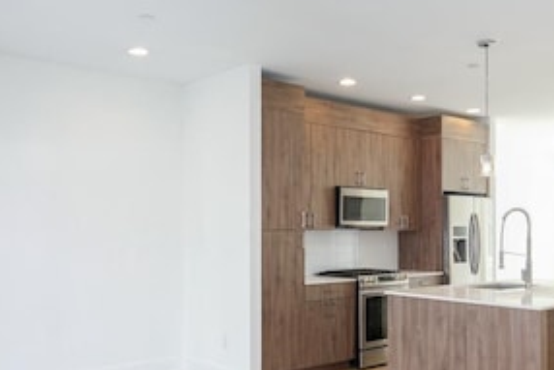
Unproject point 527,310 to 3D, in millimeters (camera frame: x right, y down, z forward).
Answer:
(1584, 802, 3755)

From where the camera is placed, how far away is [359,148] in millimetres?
6426

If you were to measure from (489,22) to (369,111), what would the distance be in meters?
2.49

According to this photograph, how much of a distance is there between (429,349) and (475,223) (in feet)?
10.8

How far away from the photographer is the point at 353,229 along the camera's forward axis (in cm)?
661

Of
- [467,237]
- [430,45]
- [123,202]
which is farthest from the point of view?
[467,237]

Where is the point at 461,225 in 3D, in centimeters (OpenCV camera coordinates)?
(217, 49, 704)

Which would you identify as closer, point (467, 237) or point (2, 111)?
point (2, 111)

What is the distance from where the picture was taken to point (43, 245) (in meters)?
4.98

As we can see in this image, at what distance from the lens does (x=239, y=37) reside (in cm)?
446

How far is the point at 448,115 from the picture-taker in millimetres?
7368

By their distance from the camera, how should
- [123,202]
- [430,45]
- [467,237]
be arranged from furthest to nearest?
[467,237] > [123,202] > [430,45]

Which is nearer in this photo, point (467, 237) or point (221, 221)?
point (221, 221)

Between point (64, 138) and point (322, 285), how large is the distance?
266 centimetres

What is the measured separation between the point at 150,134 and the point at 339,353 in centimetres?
277

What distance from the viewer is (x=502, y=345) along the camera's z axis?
3.88 metres

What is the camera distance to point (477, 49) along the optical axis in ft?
15.6

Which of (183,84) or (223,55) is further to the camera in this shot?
(183,84)

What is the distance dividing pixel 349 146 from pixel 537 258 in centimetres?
556

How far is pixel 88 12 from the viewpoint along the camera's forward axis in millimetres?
3950

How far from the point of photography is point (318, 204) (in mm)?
5941

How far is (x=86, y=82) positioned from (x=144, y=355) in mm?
2522

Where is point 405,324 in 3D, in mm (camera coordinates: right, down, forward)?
(977, 1067, 4499)
